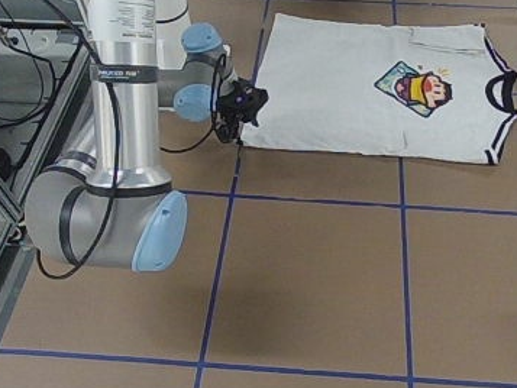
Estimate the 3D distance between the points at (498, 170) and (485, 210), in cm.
13.5
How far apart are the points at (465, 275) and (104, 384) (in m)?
0.751
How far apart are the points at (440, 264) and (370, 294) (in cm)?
17.4
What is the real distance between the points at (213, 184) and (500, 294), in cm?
68.6
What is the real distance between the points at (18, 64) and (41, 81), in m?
0.182
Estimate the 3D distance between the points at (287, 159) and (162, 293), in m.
0.442
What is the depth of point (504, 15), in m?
1.653
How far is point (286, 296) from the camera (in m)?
1.107
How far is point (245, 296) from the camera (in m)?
1.105
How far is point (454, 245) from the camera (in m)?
1.182
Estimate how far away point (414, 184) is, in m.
1.272
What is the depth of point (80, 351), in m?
1.034
